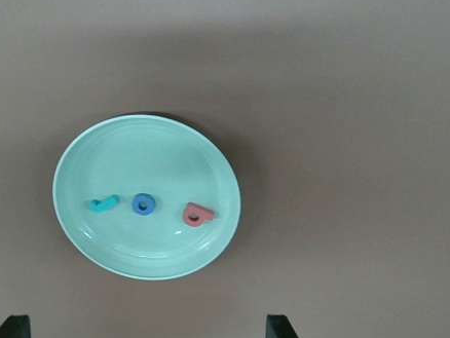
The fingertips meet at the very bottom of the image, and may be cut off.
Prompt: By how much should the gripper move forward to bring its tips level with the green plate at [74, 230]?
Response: Roughly 27.8 cm.

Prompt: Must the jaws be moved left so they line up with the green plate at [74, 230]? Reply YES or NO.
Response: YES.

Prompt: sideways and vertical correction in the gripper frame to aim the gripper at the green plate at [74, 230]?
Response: Left: 10.2 cm, down: 2.7 cm.

